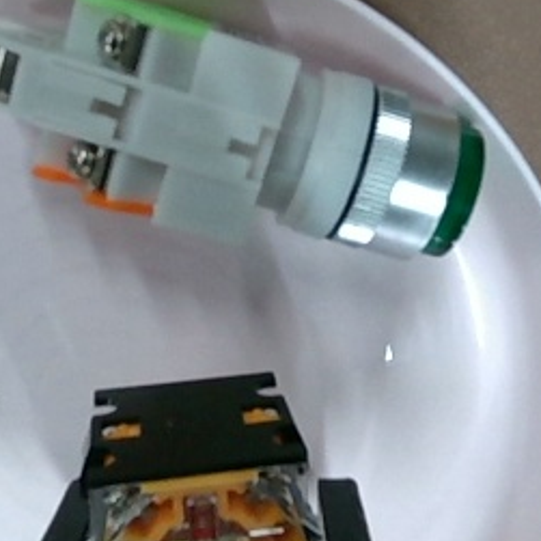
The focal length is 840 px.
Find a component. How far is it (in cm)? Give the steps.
Location: (188, 126)
Opposite edges: (184, 229), (238, 38)
Span in pixels = √((238 - 184)² + (229 - 38)²) = 198 px
True span ≈ 2.9 cm
Distance = focal length · true span / span in pixels = 840 · 2.9 / 198 = 12.3 cm
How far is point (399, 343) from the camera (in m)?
0.17
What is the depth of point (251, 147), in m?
0.12
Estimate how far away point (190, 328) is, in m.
0.17
